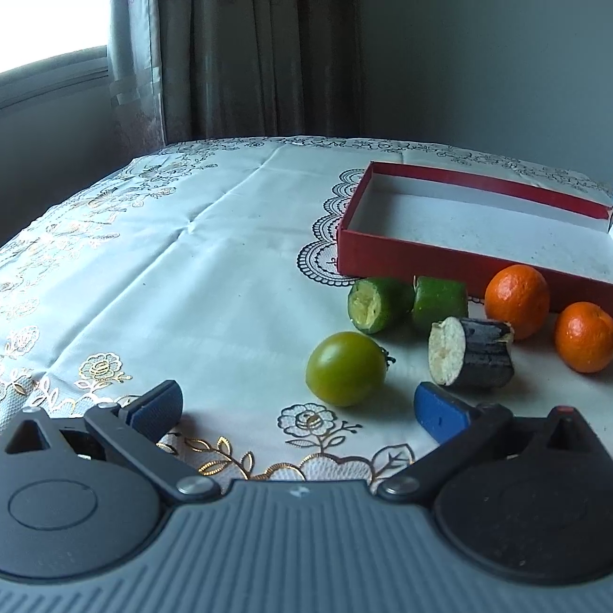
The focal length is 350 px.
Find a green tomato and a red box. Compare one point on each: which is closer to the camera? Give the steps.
Green tomato: at (346, 367), depth: about 14.4 cm
Red box: at (407, 213), depth: about 32.4 cm
Depths: 14.4 < 32.4
Answer: green tomato
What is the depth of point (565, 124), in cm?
80.4
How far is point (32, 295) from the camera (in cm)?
23.7
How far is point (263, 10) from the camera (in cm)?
70.3
